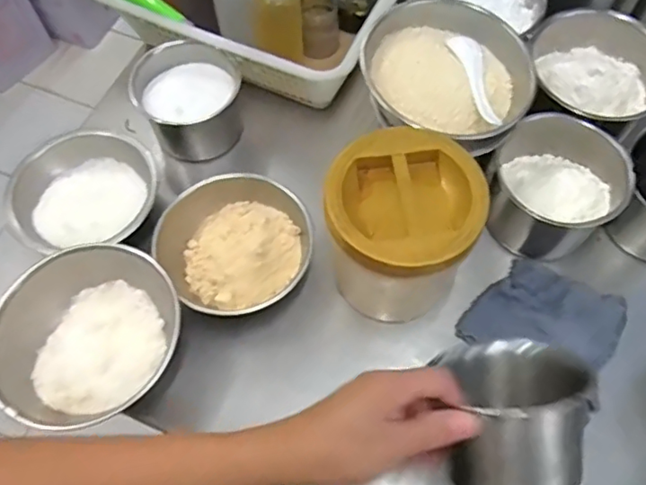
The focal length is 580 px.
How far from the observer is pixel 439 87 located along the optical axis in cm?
57.2

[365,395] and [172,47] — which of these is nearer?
[365,395]

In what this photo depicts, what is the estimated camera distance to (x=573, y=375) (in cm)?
43.0

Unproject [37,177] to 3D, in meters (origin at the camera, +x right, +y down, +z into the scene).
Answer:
(-0.316, -0.072, 0.656)

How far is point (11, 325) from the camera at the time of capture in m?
0.579

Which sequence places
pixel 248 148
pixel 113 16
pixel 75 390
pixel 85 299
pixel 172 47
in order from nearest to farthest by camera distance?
pixel 75 390
pixel 85 299
pixel 172 47
pixel 248 148
pixel 113 16

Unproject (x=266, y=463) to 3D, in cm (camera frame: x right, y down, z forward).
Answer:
(-3.6, 14.2, 37.4)

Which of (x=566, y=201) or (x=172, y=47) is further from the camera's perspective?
(x=172, y=47)

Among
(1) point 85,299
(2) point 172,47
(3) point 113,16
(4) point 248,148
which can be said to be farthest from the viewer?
(3) point 113,16

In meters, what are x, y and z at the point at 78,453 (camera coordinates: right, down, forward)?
(-0.143, 0.124, 0.346)

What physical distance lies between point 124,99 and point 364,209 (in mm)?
397

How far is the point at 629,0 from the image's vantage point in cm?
71.4

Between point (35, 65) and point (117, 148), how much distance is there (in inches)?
55.74

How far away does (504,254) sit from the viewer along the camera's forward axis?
0.650 m

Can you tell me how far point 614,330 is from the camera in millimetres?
576

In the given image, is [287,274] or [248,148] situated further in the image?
[248,148]

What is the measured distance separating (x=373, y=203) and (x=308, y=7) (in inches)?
14.59

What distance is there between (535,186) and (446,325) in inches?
6.87

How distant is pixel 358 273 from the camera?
2.066 ft

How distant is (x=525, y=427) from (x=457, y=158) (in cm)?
23.6

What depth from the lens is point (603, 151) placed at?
0.632m

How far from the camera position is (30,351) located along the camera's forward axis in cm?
59.7

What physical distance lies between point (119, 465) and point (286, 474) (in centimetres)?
10.2
